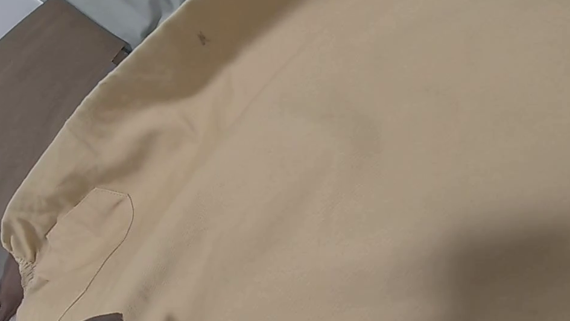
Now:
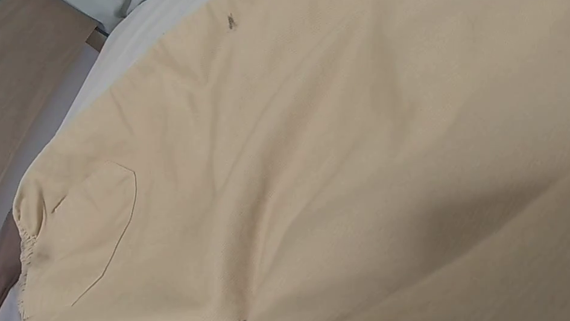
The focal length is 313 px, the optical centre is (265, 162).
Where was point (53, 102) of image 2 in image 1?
hidden
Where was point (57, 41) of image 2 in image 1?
[83, 59]
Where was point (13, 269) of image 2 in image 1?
[15, 295]
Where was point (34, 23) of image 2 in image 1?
[61, 40]
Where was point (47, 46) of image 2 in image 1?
[73, 64]
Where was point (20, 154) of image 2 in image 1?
hidden
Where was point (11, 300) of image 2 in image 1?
out of view
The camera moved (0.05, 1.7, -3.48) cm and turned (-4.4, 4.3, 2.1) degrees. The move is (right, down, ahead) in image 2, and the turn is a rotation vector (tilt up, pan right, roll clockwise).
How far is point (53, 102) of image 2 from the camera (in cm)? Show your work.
In image 1: hidden, so can't triangulate
Depth by eye: about 98.7 cm
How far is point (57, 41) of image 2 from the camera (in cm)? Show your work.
In image 1: (83, 59)
Lens distortion: too large to triangulate
Depth by eye: about 104.7 cm
